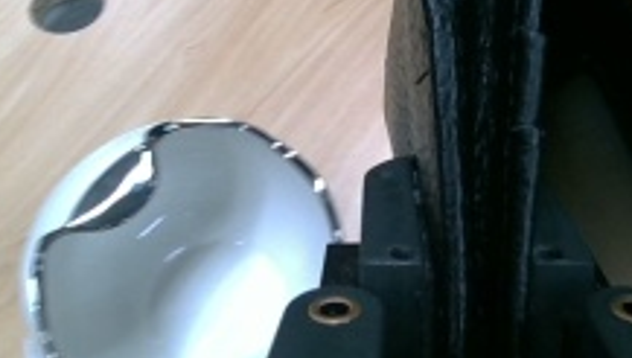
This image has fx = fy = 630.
How far from the camera would you say the spot at (452, 211) is?
=> about 8.0 centimeters
How far from the camera would you say the dish near (182, 248) is?
=> about 34.7 centimeters
How far from the camera would you say the spot at (531, 298) is?
=> about 7.5 centimeters
How far from the camera would you say the spot at (336, 129) is?
=> about 40.3 centimeters
How far from the camera would you say the spot at (490, 263) is?
=> about 7.9 centimeters
How far from the camera would you say the spot at (228, 173) is?
=> about 32.4 centimeters
